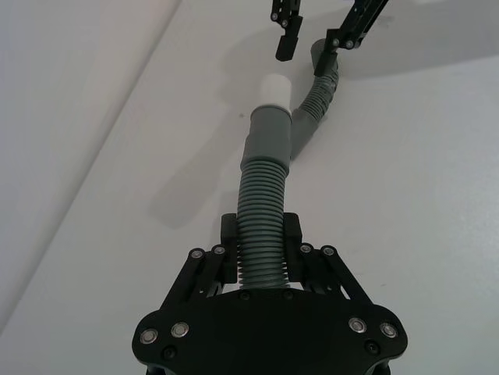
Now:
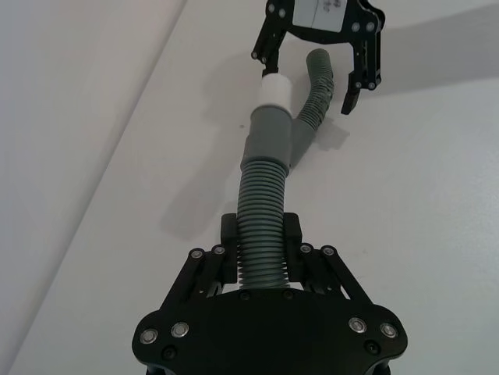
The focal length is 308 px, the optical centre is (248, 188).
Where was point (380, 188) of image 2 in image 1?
[382, 183]
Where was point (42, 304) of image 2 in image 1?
[21, 287]
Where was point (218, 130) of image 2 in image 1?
[217, 116]
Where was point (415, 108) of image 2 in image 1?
[421, 104]
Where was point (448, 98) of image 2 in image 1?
[455, 96]
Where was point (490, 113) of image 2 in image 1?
[497, 113]
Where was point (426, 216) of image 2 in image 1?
[428, 214]
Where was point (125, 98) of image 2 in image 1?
[121, 80]
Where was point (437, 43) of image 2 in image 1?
[445, 40]
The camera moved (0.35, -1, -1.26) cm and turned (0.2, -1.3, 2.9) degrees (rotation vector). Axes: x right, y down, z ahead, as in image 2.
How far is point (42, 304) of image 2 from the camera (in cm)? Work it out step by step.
Match in image 1: (21, 287)
Lens distortion: small
Corrected for the turn = (21, 287) rotated by (-0.2, 1.3, -2.9) degrees = (37, 298)
Disparity in y = 298 - 304 = -6 px, too small to triangulate
Estimated depth ~ 28.7 cm
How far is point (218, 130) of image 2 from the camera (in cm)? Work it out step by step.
Match in image 1: (217, 116)
Lens distortion: small
Corrected for the turn = (217, 116) rotated by (-0.2, 1.3, -2.9) degrees = (221, 119)
Disparity in y = 119 - 130 = -11 px
Pixels from centre = 119 - 188 = -69 px
Depth = (focal length * move down - pixels from centre * move ahead) / disparity = (308 * (-1) - (-69) * (-1.26)) / (-11) = (-308 - 86.94) / (-11) = -394.94 / (-11) = 35.9 cm
